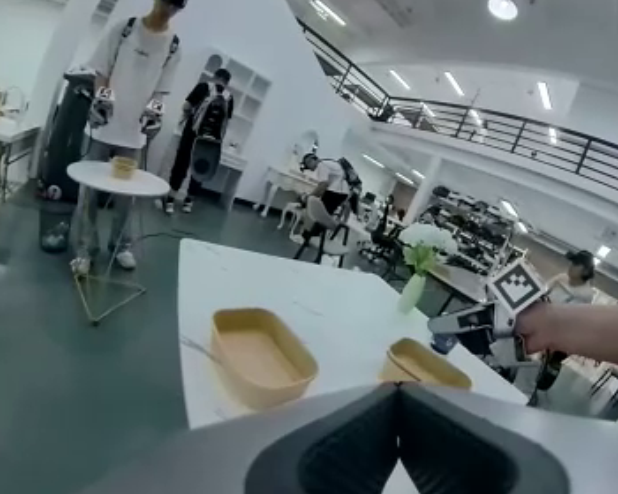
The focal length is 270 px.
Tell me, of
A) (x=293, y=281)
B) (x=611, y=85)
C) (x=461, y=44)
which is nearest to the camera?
(x=293, y=281)

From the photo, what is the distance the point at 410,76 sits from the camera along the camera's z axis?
535.5 centimetres

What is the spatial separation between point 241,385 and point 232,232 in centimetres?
296.1

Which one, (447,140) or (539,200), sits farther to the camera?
(447,140)

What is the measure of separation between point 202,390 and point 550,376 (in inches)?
105.50

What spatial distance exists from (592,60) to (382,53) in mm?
4500

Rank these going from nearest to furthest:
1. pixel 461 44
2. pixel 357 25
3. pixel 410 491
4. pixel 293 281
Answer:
pixel 410 491, pixel 293 281, pixel 461 44, pixel 357 25

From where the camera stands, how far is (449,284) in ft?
5.691

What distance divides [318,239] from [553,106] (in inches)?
194.16

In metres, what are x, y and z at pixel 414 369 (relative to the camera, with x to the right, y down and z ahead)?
(0.205, 0.259, 0.491)

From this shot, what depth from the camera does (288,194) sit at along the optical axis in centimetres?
437.9

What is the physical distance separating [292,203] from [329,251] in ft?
6.331

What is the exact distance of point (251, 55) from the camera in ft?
10.902

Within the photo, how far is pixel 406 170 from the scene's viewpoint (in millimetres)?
5028

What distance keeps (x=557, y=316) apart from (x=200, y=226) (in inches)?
123.01

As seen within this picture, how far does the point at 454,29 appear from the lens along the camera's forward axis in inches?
151.95

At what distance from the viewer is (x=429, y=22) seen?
163.26 inches

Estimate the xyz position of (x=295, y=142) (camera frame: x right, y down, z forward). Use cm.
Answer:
(-26.5, -168.9, 429.9)

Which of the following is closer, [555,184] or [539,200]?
[555,184]

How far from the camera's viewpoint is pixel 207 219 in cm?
323.2

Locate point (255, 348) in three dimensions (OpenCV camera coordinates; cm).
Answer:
(-9.1, 16.1, 43.0)

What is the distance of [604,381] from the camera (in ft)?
6.143

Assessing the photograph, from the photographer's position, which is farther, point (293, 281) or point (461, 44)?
point (461, 44)
